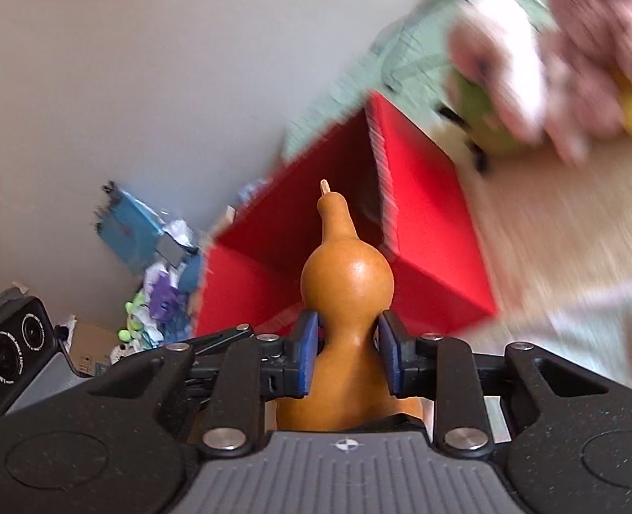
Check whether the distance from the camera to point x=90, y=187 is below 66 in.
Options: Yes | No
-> Yes
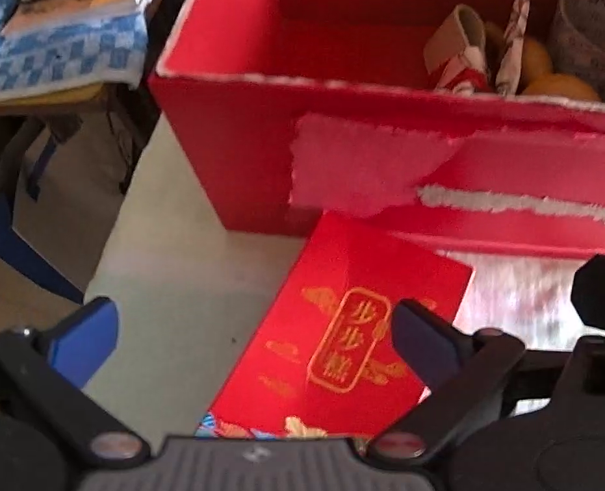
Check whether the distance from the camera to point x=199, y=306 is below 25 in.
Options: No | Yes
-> Yes
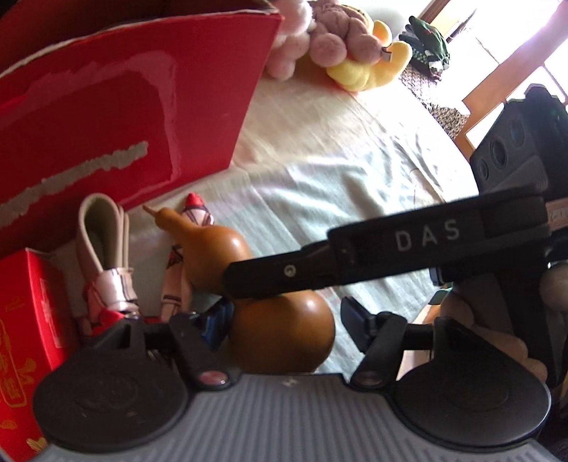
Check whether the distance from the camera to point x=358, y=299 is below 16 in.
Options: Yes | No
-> Yes
